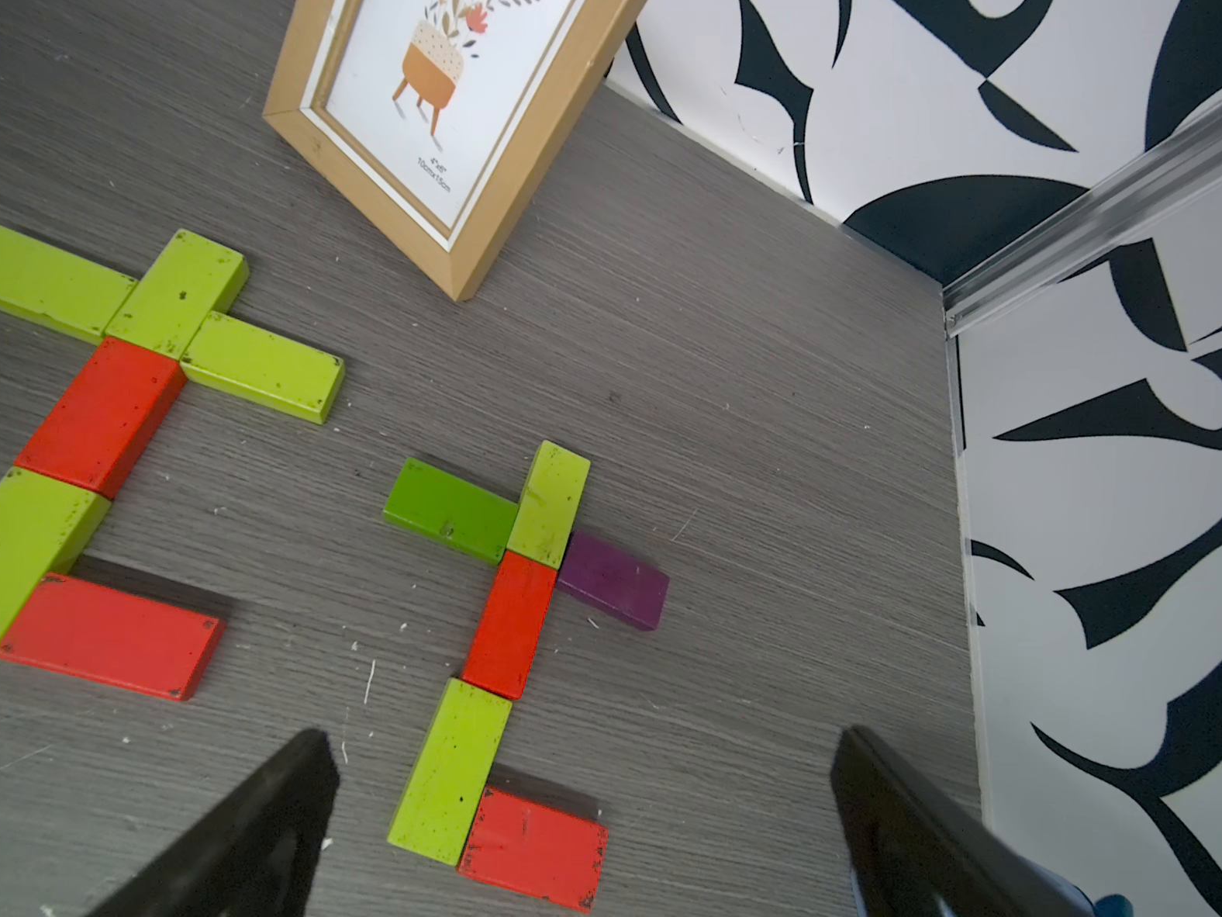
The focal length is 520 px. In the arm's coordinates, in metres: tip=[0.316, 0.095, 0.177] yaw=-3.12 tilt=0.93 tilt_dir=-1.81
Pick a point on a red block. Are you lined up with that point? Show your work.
Red block: at (86, 631)
Going straight down, the gripper lands at: (483, 725)
Error right in the picture ~ -0.148 m
Error up in the picture ~ 0.029 m
Picture right, in the arm's axes = (cos(yaw), sin(yaw)) = (cos(-3.12), sin(-3.12)) = (-1.000, -0.022)
Picture up, in the arm's axes = (-sin(yaw), cos(yaw)) = (0.022, -1.000)
Move = error right * picture right + error up * picture up = -0.148 * (-1.000, -0.022) + 0.029 * (0.022, -1.000) = (0.149, -0.026) m
New position = tip + move = (0.316, 0.095) + (0.149, -0.026) = (0.465, 0.069) m
Distance to move = sqrt(0.149**2 + (-0.026)**2) = 0.151 m
Lined up (within 0.02 m)? 0.151 >= 0.02, so no
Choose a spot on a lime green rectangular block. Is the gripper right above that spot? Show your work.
Lime green rectangular block: at (447, 779)
Going straight down, the gripper lands at: (483, 725)
Error right in the picture ~ -0.012 m
Error up in the picture ~ -0.019 m
Picture right, in the arm's axes = (cos(yaw), sin(yaw)) = (cos(-3.12), sin(-3.12)) = (-1.000, -0.022)
Picture up, in the arm's axes = (-sin(yaw), cos(yaw)) = (0.022, -1.000)
Move = error right * picture right + error up * picture up = -0.012 * (-1.000, -0.022) + (-0.019) * (0.022, -1.000) = (0.012, 0.019) m
New position = tip + move = (0.316, 0.095) + (0.012, 0.019) = (0.328, 0.114) m
Distance to move = sqrt(0.012**2 + 0.019**2) = 0.022 m
Lined up (within 0.02 m)? 0.022 >= 0.02, so no
